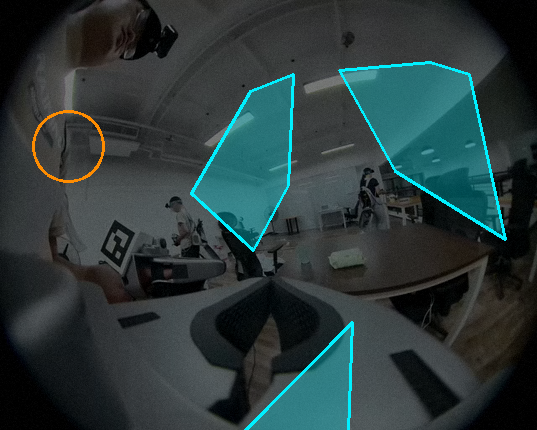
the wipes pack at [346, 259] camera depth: 58 cm
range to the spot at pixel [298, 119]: 339 cm
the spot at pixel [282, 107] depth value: 283 cm
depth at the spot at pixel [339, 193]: 499 cm
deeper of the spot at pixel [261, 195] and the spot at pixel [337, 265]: the spot at pixel [261, 195]
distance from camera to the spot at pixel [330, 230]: 446 cm
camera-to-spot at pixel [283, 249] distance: 358 cm
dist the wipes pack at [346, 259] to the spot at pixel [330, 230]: 431 cm
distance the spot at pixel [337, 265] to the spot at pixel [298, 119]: 435 cm
